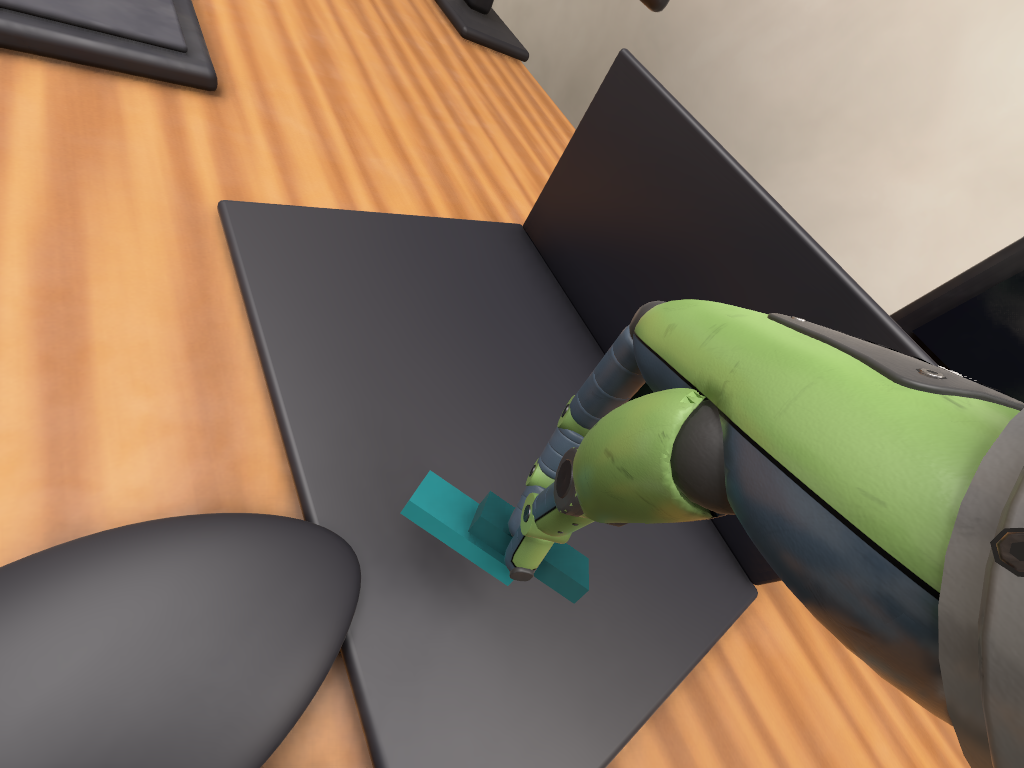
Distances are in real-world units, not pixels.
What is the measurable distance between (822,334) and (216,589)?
242mm

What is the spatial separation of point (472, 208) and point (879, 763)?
66.0cm

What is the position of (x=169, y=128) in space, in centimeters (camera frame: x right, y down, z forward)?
(-30.6, -22.8, 36.3)

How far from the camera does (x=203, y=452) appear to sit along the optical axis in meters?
0.240

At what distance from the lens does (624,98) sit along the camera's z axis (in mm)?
368

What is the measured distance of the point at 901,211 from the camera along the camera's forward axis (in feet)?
3.166

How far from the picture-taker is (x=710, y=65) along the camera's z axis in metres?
1.233

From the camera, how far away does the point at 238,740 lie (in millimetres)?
165

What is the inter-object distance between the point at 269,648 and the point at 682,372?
0.695 ft

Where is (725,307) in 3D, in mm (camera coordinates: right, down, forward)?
(51, -18, 97)

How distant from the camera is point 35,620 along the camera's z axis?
15.7cm

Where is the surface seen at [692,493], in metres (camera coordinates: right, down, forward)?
(0.034, 0.021, 0.077)

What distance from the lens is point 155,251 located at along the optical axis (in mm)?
295

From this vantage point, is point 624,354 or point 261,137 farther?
point 261,137

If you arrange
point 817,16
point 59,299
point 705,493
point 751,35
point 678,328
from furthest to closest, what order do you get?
point 751,35 > point 817,16 > point 59,299 > point 678,328 > point 705,493

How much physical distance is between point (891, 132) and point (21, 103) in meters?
1.473

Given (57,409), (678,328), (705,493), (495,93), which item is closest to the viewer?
(705,493)

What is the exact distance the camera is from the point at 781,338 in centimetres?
7.5

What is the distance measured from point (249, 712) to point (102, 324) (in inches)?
9.54

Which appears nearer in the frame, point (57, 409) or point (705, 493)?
point (705, 493)

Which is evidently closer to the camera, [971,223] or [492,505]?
[492,505]

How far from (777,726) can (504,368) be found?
0.349 m

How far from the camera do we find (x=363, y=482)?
256 mm
